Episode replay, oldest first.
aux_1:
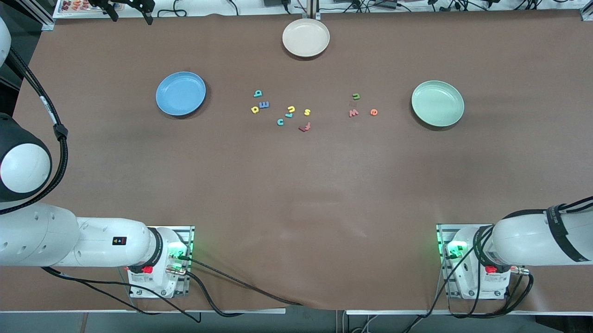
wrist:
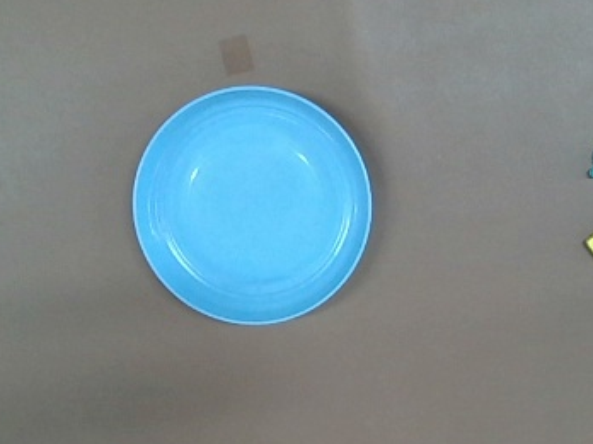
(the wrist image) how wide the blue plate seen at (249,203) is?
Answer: approximately 8 inches
